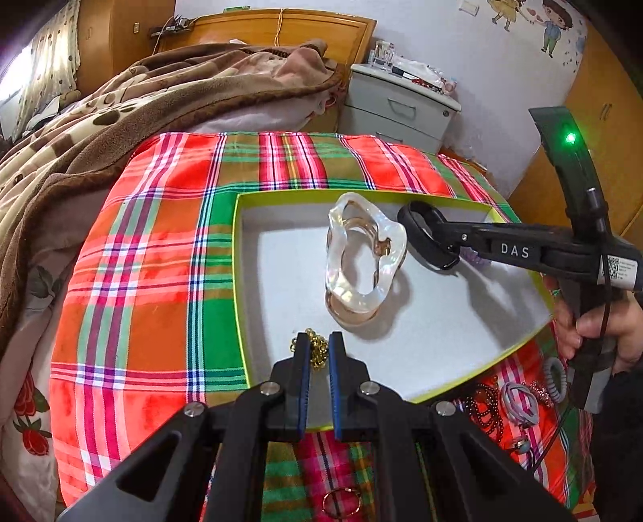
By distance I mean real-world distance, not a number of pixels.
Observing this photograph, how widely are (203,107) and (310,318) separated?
0.445 m

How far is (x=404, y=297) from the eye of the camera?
0.565ft

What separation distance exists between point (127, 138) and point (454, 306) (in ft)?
1.598

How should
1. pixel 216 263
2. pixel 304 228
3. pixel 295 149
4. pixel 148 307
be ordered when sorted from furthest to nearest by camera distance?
pixel 295 149 → pixel 304 228 → pixel 216 263 → pixel 148 307

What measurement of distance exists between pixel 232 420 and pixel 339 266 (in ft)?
0.311

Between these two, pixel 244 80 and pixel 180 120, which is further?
pixel 244 80

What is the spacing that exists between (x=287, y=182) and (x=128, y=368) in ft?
0.674

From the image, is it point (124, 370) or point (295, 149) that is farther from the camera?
point (295, 149)

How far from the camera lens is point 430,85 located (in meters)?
0.663

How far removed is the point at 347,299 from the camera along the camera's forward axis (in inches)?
4.93

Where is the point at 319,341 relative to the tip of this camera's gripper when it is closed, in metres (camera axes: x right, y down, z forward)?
(0.001, 0.003, 0.008)

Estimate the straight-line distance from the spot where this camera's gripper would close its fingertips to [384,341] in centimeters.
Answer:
4.7

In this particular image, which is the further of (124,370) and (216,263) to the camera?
(216,263)

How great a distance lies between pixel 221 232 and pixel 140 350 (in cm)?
10.6

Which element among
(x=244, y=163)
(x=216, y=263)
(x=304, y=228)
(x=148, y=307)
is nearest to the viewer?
(x=148, y=307)

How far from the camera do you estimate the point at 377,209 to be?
6.63 inches

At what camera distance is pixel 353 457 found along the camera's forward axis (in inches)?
4.27

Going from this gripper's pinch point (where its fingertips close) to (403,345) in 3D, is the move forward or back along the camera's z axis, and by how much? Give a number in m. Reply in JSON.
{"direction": "forward", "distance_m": 0.020}

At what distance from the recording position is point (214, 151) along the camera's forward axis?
23.8 centimetres

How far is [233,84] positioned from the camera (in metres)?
0.401

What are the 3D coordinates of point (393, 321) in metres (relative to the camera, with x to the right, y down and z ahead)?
(0.051, 0.030, 0.159)

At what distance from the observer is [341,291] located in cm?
12.7

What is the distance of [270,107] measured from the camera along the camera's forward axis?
0.446 m

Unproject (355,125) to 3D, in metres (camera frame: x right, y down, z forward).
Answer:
(0.138, -0.558, 0.790)

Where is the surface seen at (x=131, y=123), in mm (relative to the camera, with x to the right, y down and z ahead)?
(-308, -253, 259)

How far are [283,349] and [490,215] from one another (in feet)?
0.902

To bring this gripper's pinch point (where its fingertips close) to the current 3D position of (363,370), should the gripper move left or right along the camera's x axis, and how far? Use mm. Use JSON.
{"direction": "right", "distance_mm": 18}
